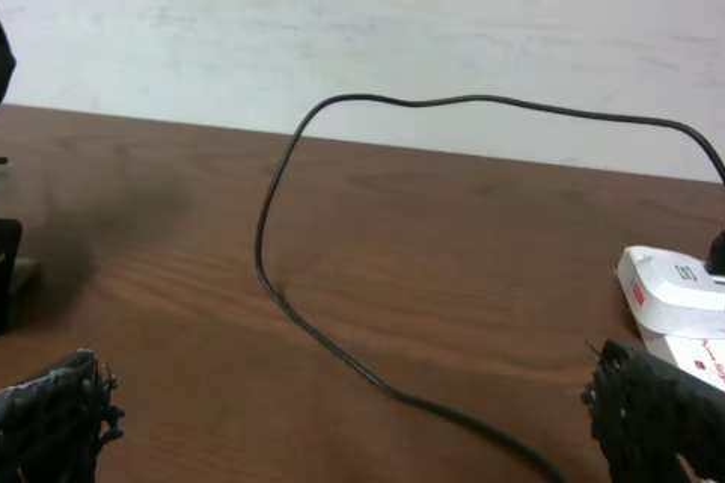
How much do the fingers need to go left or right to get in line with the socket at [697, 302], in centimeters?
21.5 cm to the right
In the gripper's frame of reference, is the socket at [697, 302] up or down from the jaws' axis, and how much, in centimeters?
10.1 cm down
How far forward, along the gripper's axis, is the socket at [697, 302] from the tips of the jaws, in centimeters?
17.2 cm
